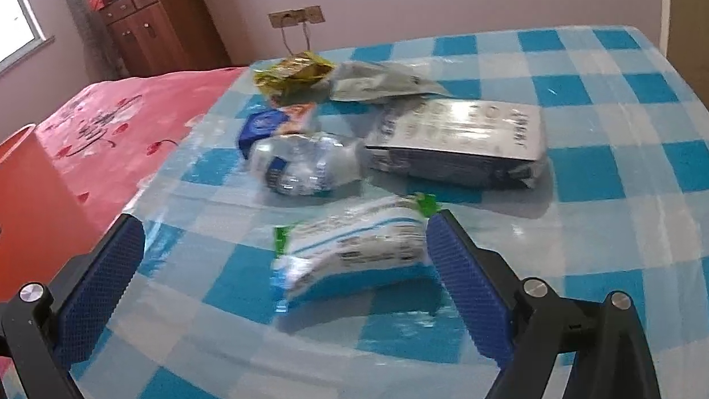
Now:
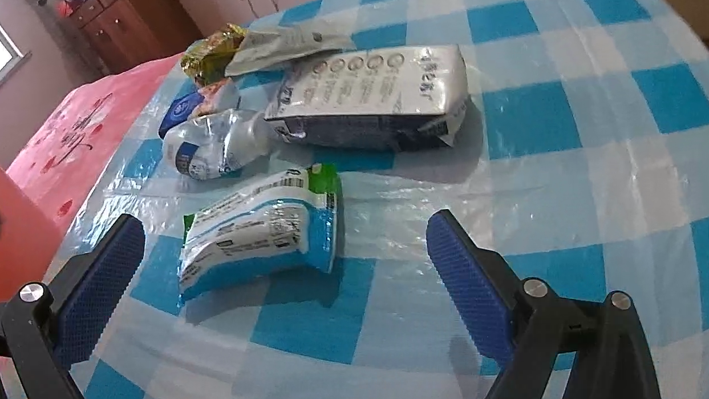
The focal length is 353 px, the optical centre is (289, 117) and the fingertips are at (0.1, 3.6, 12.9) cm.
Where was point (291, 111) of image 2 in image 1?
[396, 142]
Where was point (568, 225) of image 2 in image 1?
[618, 254]
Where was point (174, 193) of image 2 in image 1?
[254, 204]
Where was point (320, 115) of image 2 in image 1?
[427, 150]
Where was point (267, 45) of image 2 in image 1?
[370, 79]
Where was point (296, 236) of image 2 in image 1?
[422, 251]
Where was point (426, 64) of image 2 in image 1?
[517, 119]
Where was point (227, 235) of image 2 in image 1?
[353, 246]
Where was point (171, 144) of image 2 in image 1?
[263, 157]
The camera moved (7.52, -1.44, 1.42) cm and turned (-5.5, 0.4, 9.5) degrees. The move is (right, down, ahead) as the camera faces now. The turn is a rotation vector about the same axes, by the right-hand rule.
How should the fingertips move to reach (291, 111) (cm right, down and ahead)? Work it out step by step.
In image 1: (396, 142)
Lens distortion: small
Corrected for the turn = (396, 142) rotated by (5.5, -0.4, -9.5) degrees = (393, 90)
Disparity in x = 393 - 291 = 102 px
Pixels from centre = 393 - 289 = 104 px
Depth = (focal length × move right - pixels from centre × move ahead) / disparity = (353 × 7.52 - 104 × 1.42) / 102 = (2654.56 - 147.68) / 102 = 2506.88 / 102 = 24.6 cm
Right of the camera = (x - centre x) × depth / focal length = (291 - 289) × 24.6 / 353 = 0.1 cm
Down from the camera = (y - centre y) × depth / focal length = (111 - 117) × 24.6 / 353 = -0.4 cm
From the fingertips = (right, down, depth) - fingertips = (0.1, -0.4, 24.6) - (0.1, 3.6, 12.9) = (0.0, -4.0, 11.7) cm
Between the fingers? no
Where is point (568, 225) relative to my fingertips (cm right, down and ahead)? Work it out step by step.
In image 1: (618, 254)
Lens distortion: too large to triangulate
Depth by eye ≈ 12.0 cm
Right of the camera ≈ 13.1 cm
Down from the camera ≈ 5.0 cm
From the fingertips = (right, down, depth) - fingertips = (13.1, 5.0, 12.0) - (0.1, 3.6, 12.9) = (13.0, 1.4, -0.9) cm
Between the fingers? no
